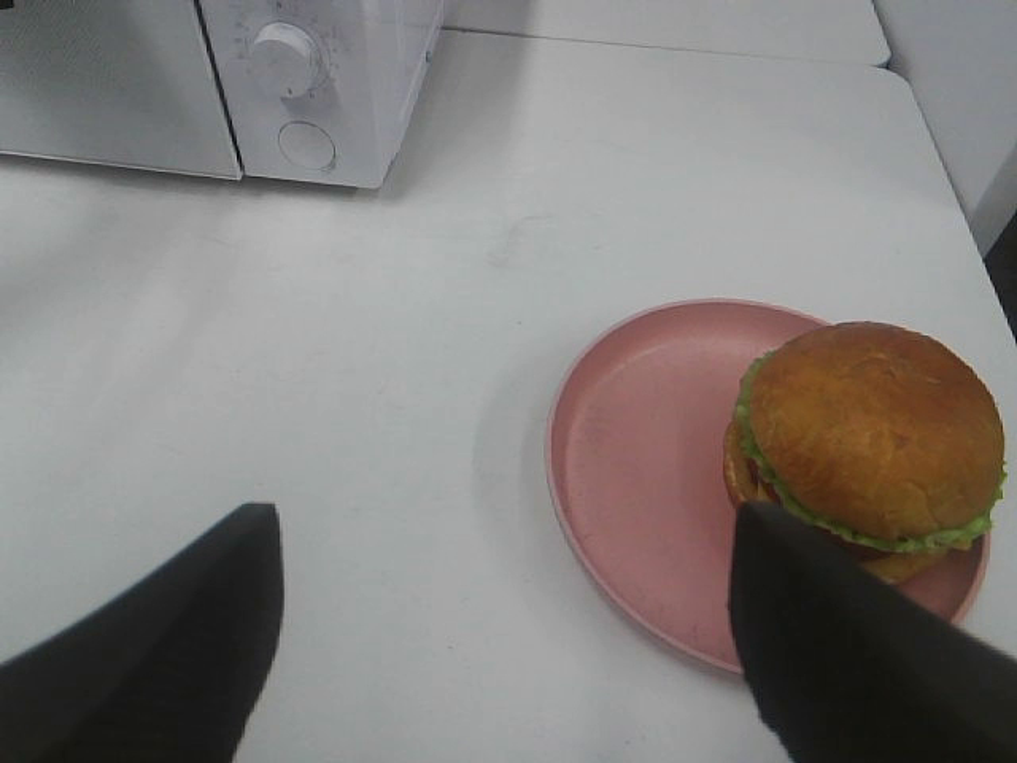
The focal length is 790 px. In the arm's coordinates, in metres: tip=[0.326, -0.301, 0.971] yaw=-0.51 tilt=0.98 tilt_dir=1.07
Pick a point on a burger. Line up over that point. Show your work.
Burger: at (866, 434)
Going straight down, the gripper lands: below the image
Gap right in the image ≈ 0.138 m
Gap up in the image ≈ 0.105 m
Image right, in the arm's axes = (cos(yaw), sin(yaw)) = (cos(-0.51), sin(-0.51)) = (0.873, -0.488)
Image up, in the arm's axes = (-sin(yaw), cos(yaw)) = (0.488, 0.873)
Move = gap right × image right + gap up × image up = 0.138 × (0.873, -0.488) + 0.105 × (0.488, 0.873) = (0.172, 0.024) m
New position = tip + move = (0.326, -0.301) + (0.172, 0.024) = (0.498, -0.277) m
Length of the move = √(0.172² + 0.024²) = 0.174 m
Already lined up (within 0.02 m)? 0.174 ≥ 0.02, so no
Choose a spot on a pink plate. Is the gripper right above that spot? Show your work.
Pink plate: at (644, 461)
Going straight down, the gripper lands: below the image
Gap right in the image ≈ 0.070 m
Gap up in the image ≈ 0.140 m
Image right, in the arm's axes = (cos(yaw), sin(yaw)) = (cos(-0.51), sin(-0.51)) = (0.873, -0.488)
Image up, in the arm's axes = (-sin(yaw), cos(yaw)) = (0.488, 0.873)
Move = gap right × image right + gap up × image up = 0.070 × (0.873, -0.488) + 0.140 × (0.488, 0.873) = (0.129, 0.088) m
New position = tip + move = (0.326, -0.301) + (0.129, 0.088) = (0.455, -0.213) m
Length of the move = √(0.129² + 0.088²) = 0.156 m
Lined up (within 0.02 m)? 0.156 ≥ 0.02, so no
